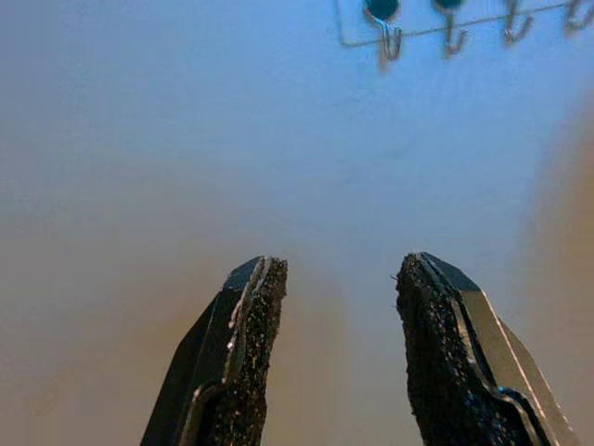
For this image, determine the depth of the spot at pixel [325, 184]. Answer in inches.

6.6 in.

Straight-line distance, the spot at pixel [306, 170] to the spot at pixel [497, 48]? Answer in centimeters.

9.5 cm.

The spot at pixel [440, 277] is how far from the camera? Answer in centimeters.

8.7 cm.

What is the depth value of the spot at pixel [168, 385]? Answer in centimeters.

6.8 cm.

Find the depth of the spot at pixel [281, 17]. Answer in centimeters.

14.3 cm.

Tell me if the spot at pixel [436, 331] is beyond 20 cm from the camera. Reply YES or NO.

NO.

